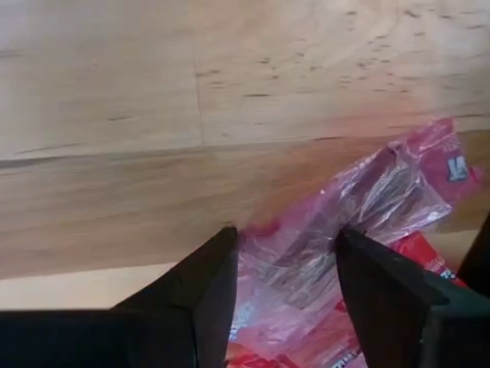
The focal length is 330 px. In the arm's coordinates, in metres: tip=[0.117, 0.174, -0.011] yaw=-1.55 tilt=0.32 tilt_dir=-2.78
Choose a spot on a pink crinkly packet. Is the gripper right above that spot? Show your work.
Pink crinkly packet: pixel (355, 220)
Where the gripper would land: (292, 241)
Offset right in the picture ≈ 0.020 m
Offset up in the picture ≈ 0.008 m
Picture right, in the arm's axes = (cos(yaw), sin(yaw)) = (cos(-1.55), sin(-1.55)) = (0.021, -1.000)
Picture up, in the arm's axes = (-sin(yaw), cos(yaw)) = (1.000, 0.021)
Move = offset right · picture right + offset up · picture up = 0.020 · (0.021, -1.000) + 0.008 · (1.000, 0.021) = (0.008, -0.020) m
New position = tip + move = (0.117, 0.174) + (0.008, -0.020) = (0.125, 0.154) m
Length of the move = √(0.008² + (-0.020)²) = 0.022 m
Lined up (within 0.02 m)? 0.022 ≥ 0.02, so no
